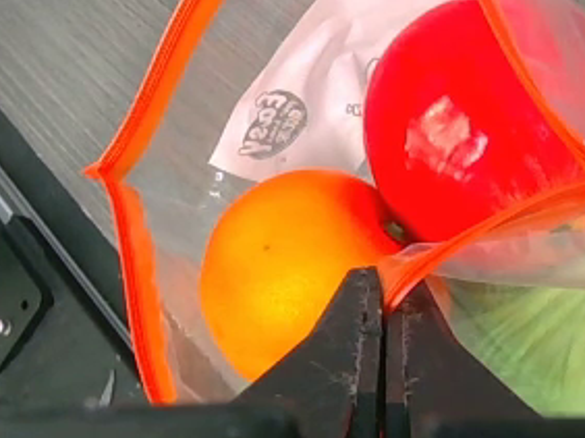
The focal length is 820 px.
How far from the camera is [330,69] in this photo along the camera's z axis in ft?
0.848

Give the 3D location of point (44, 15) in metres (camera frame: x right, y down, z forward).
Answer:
(-0.162, -0.135, 0.557)

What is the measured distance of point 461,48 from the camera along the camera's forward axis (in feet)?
0.708

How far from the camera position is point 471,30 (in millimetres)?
216

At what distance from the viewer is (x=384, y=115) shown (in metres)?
0.230

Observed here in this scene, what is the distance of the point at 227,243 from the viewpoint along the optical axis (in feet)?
0.767

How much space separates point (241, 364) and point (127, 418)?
0.191 m

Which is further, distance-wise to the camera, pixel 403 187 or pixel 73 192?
pixel 73 192

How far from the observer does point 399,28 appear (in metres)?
0.244

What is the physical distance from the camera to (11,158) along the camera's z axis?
56.6 centimetres

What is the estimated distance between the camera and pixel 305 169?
0.267 meters

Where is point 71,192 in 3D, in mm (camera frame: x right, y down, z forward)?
(-135, -17, 524)

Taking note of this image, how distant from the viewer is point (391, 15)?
0.807ft

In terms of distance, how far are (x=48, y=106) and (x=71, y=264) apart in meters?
0.104

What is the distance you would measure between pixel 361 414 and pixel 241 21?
1.330 ft

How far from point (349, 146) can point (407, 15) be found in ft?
0.148

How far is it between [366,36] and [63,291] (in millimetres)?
323

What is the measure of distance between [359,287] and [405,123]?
10.2 centimetres

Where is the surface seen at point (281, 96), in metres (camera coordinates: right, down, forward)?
(-0.003, -0.040, 0.266)
